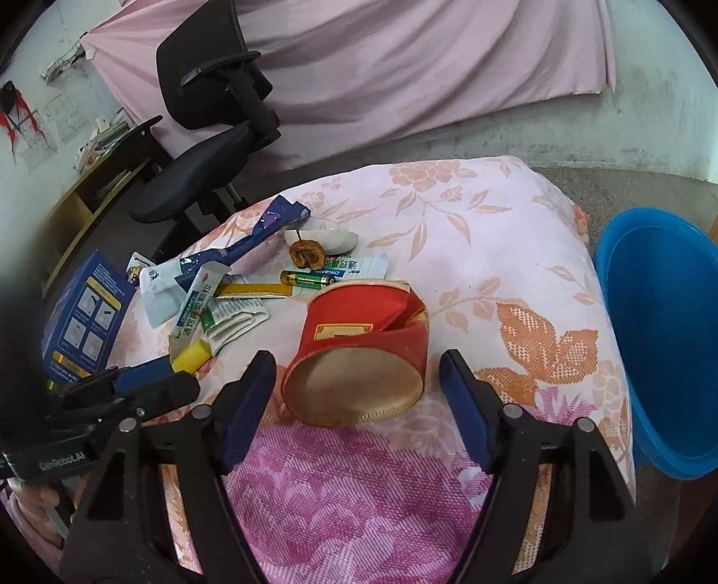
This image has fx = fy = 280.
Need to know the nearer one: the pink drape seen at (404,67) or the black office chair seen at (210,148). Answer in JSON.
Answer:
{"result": "black office chair"}
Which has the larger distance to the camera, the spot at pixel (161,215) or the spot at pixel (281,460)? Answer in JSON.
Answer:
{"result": "spot at pixel (161,215)"}
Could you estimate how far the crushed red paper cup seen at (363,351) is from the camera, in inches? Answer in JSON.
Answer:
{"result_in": 3.6}
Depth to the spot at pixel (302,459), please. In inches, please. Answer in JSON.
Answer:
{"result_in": 3.8}
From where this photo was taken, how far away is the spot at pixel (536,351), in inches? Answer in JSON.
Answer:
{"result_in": 3.9}
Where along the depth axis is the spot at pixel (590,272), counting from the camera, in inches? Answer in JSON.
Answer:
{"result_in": 4.7}
